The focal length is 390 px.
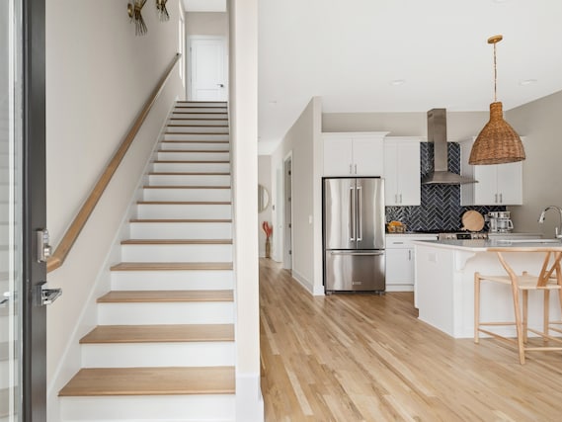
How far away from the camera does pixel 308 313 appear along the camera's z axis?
4.51 metres

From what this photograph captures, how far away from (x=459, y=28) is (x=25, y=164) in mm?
3726

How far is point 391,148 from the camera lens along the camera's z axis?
20.1 feet

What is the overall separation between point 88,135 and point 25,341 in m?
1.65

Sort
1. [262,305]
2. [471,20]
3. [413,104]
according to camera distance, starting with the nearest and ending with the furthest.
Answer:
[471,20] < [262,305] < [413,104]

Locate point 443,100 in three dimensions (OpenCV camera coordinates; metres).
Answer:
(2.40, -1.63, 5.82)

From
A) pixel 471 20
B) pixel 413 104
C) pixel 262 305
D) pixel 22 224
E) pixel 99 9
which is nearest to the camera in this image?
pixel 22 224

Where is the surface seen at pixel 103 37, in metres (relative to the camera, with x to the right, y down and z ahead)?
(-1.24, -1.22, 2.68)

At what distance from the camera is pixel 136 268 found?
106 inches

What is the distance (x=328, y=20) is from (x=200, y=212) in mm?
2026

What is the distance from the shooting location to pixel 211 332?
7.67 feet

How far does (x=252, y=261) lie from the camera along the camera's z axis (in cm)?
206

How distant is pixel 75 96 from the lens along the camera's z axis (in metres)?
2.20

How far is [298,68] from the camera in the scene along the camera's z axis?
4517mm

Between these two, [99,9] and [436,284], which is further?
[436,284]

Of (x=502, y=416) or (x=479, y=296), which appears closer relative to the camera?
(x=502, y=416)

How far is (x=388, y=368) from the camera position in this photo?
2866mm

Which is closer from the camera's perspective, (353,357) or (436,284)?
(353,357)

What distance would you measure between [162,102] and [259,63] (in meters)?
1.45

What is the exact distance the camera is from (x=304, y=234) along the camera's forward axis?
250 inches

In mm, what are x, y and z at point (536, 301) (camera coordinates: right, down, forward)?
(2446, 870, 3803)

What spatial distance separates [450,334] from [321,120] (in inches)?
145

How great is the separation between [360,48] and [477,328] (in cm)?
290
